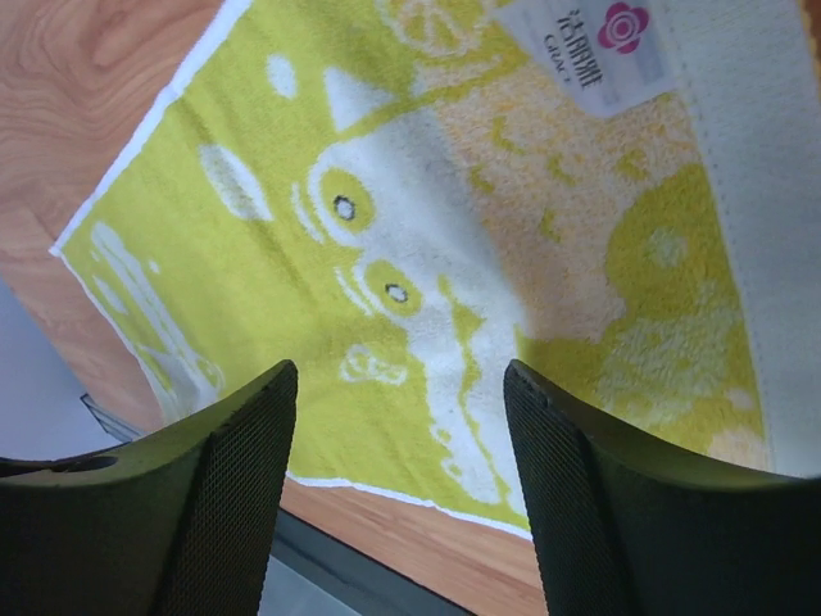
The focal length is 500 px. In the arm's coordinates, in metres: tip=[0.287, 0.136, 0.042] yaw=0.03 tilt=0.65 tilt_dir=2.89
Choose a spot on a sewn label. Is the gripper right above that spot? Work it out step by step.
Sewn label: at (599, 45)
Where the gripper would land: (461, 313)
Offset right in the image ≈ 0.027 m
Offset up in the image ≈ 0.087 m
Image right, in the arm's axes = (cos(yaw), sin(yaw)) = (cos(0.03), sin(0.03)) = (1.000, 0.030)
Image up, in the arm's axes = (-sin(yaw), cos(yaw)) = (-0.030, 1.000)
Move = offset right * image right + offset up * image up = 0.027 * (1.000, 0.030) + 0.087 * (-0.030, 1.000) = (0.024, 0.088) m
Goal = tip + move = (0.287, 0.136) + (0.024, 0.088) = (0.311, 0.224) m
Length of the move = sqrt(0.024^2 + 0.088^2) = 0.091 m
Lined up (within 0.02 m)? 0.091 >= 0.02, so no
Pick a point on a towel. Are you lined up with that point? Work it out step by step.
Towel: at (361, 191)
Where the gripper would land: (461, 313)
Offset right in the image ≈ -0.042 m
Offset up in the image ≈ 0.033 m
Image right, in the arm's axes = (cos(yaw), sin(yaw)) = (cos(0.03), sin(0.03)) = (1.000, 0.030)
Image up, in the arm's axes = (-sin(yaw), cos(yaw)) = (-0.030, 1.000)
Move = offset right * image right + offset up * image up = -0.042 * (1.000, 0.030) + 0.033 * (-0.030, 1.000) = (-0.043, 0.032) m
Goal = tip + move = (0.287, 0.136) + (-0.043, 0.032) = (0.244, 0.168) m
Length of the move = sqrt((-0.043)^2 + 0.032^2) = 0.054 m
Lined up (within 0.02 m)? 0.054 >= 0.02, so no
